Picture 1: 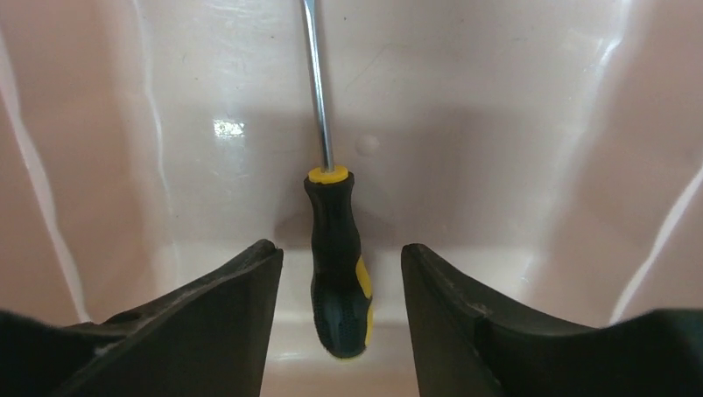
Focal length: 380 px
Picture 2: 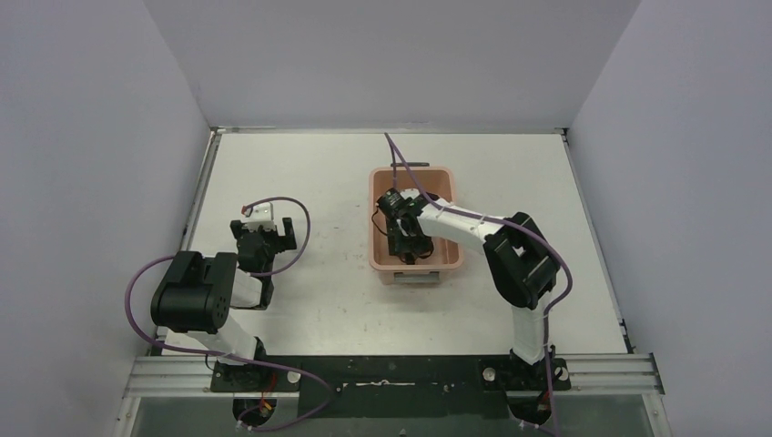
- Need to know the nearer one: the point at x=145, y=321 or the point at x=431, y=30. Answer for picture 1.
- the point at x=145, y=321
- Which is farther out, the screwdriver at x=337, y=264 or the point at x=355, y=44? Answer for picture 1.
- the screwdriver at x=337, y=264
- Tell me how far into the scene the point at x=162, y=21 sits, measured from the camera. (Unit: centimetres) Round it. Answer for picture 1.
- 11 centimetres
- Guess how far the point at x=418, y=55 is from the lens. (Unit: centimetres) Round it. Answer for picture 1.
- 12 centimetres
